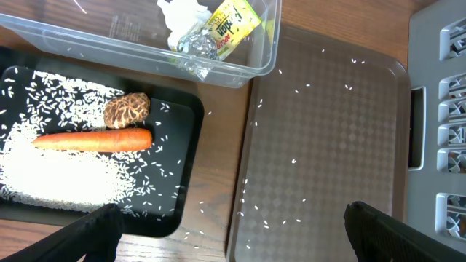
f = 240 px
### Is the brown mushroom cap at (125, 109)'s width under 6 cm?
Yes.

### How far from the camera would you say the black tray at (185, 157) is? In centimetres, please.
Roughly 33.7 cm from the viewpoint.

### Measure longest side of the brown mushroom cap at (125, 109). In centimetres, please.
6.0 cm.

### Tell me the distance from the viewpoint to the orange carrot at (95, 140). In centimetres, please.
That's 29.5 cm.

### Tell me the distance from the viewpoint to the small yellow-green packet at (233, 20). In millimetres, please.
Maybe 333 mm.

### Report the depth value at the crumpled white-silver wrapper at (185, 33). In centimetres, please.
32.5 cm from the camera.

